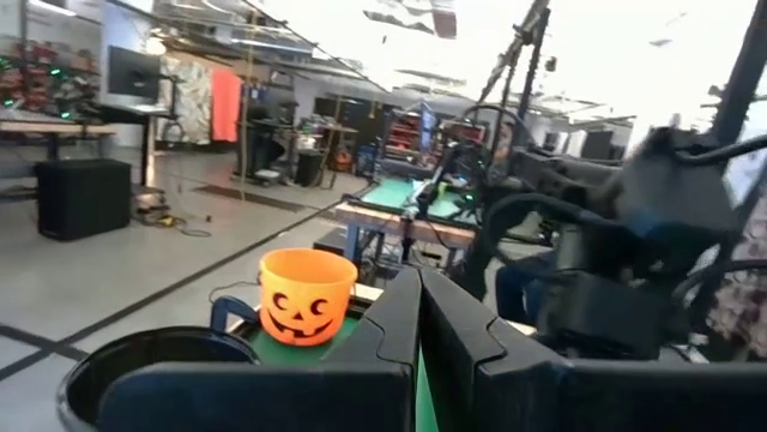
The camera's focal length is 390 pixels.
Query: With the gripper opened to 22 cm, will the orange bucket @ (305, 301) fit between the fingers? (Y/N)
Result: Y.
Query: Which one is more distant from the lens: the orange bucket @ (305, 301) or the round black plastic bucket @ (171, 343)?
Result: The orange bucket.
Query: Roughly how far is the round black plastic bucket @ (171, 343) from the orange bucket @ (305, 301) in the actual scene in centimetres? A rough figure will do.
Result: 23 cm.
